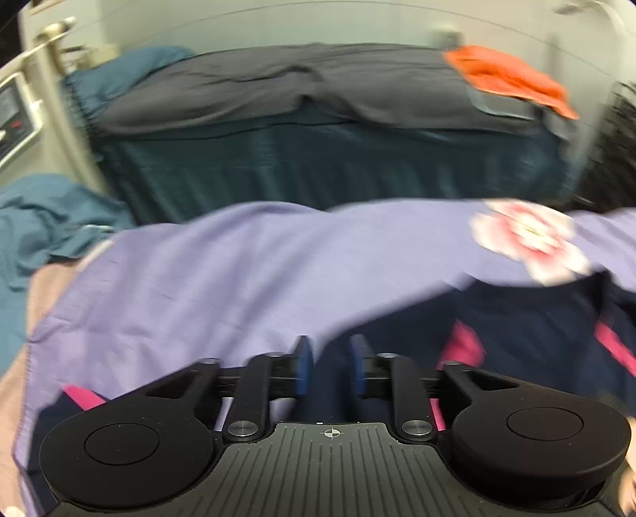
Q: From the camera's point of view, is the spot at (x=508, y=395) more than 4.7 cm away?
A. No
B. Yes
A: B
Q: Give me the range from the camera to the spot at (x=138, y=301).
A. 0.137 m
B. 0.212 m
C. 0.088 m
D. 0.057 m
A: B
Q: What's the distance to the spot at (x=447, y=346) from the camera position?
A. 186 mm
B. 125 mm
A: A
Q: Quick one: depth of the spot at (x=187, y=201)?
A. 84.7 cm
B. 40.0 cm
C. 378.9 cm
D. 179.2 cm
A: A
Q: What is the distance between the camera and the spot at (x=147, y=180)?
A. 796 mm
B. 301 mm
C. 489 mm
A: A
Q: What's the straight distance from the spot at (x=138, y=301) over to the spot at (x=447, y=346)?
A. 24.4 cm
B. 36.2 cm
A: A
